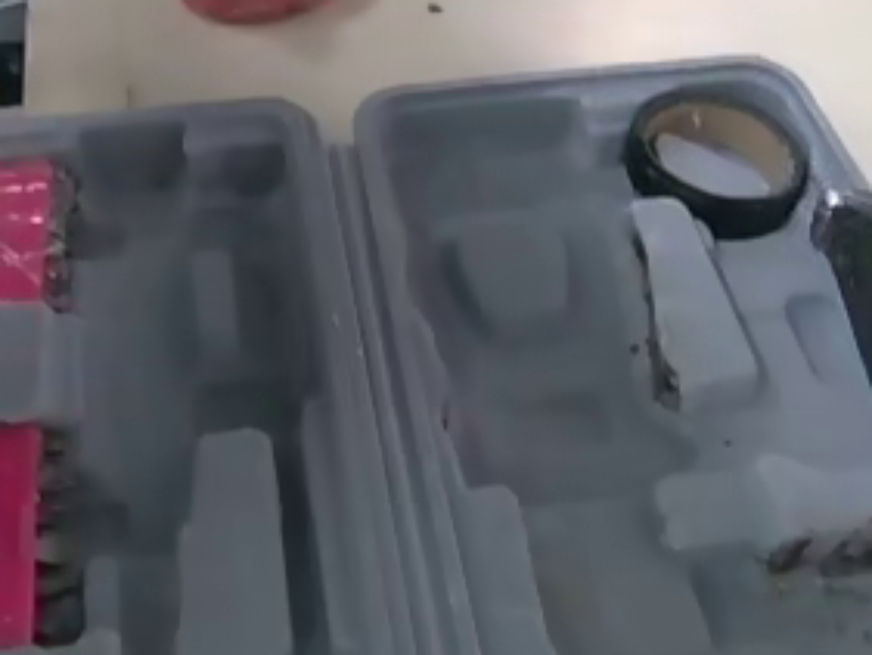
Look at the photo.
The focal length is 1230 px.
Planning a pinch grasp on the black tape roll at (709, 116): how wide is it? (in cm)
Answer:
Something like 4.4 cm.
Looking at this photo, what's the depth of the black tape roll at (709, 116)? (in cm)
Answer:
Looks like 31.7 cm.
